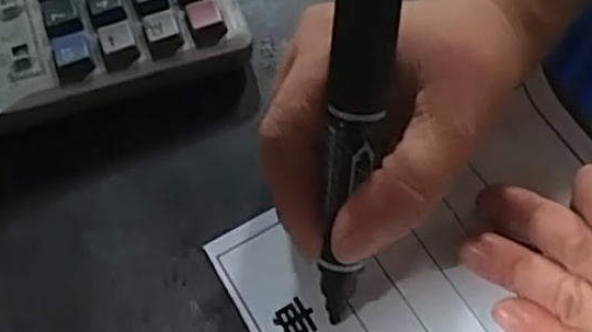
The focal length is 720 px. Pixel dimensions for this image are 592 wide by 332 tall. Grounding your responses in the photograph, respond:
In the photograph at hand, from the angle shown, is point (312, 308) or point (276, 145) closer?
point (276, 145)

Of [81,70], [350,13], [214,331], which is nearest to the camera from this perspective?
[350,13]

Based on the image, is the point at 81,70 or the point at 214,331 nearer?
the point at 214,331

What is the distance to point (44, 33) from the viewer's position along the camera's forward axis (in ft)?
0.953

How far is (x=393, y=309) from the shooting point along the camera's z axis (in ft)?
0.828

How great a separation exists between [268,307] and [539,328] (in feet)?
0.304

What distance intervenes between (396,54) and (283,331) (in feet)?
0.341

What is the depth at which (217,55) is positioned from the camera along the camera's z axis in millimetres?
287

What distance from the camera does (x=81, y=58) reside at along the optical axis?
0.278 m

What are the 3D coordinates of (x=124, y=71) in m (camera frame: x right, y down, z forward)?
(-0.066, -0.037, 0.279)

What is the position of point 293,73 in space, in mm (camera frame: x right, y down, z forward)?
(-1, -28, 220)

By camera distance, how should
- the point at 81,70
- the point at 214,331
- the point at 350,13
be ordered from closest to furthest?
the point at 350,13 < the point at 214,331 < the point at 81,70

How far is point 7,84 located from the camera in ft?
0.902

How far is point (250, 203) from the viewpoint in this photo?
272mm

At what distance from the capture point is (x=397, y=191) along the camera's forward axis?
0.211 m

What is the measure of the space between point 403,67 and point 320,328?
0.096 m

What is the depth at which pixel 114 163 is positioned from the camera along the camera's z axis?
0.933 ft

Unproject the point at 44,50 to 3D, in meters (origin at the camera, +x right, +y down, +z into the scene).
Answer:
(-0.099, -0.046, 0.286)

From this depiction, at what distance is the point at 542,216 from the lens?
0.803ft

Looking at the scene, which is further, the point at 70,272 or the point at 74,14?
the point at 74,14

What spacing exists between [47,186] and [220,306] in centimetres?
8.4

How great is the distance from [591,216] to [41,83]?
0.204m

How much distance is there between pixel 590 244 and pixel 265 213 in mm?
114
